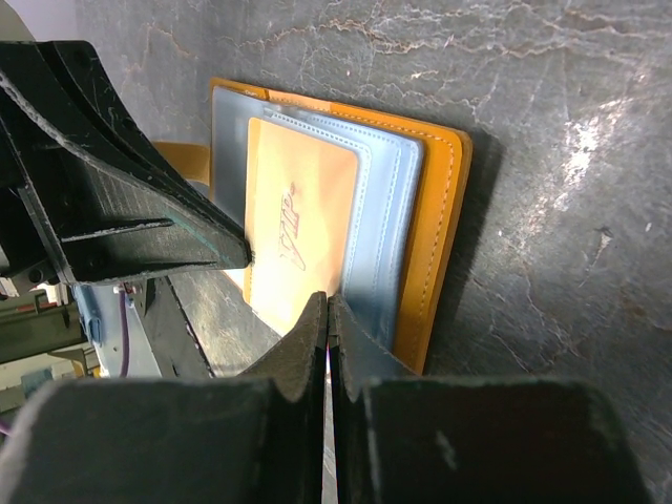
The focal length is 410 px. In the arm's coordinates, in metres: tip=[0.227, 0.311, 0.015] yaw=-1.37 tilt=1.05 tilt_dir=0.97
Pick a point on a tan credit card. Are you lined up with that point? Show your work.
Tan credit card: at (301, 177)
Where the gripper would land if lowered vertically: (349, 296)
Offset right in the image ≈ -0.011 m
Offset up in the image ≈ 0.044 m
Image right, in the arm's axes = (cos(yaw), sin(yaw)) = (cos(-1.37), sin(-1.37)) = (0.199, -0.980)
Image up, in the arm's axes = (-sin(yaw), cos(yaw)) = (0.980, 0.199)
Move = offset right × image right + offset up × image up = -0.011 × (0.199, -0.980) + 0.044 × (0.980, 0.199) = (0.041, 0.020) m
Target = tip + move = (0.227, 0.311) + (0.041, 0.020) = (0.268, 0.331) m
Length of the move = √(0.041² + 0.020²) = 0.046 m
Lined up (within 0.02 m)? 0.046 ≥ 0.02, so no
